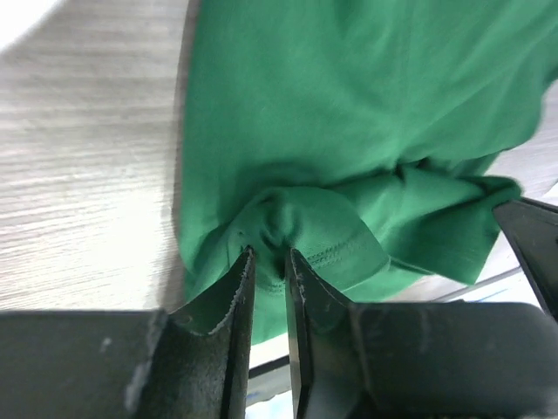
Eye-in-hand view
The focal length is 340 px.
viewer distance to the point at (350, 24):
0.135 m.
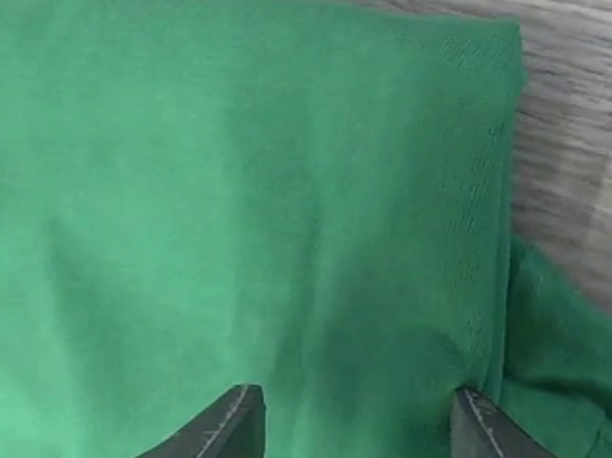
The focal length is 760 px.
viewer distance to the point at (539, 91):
0.135 m.
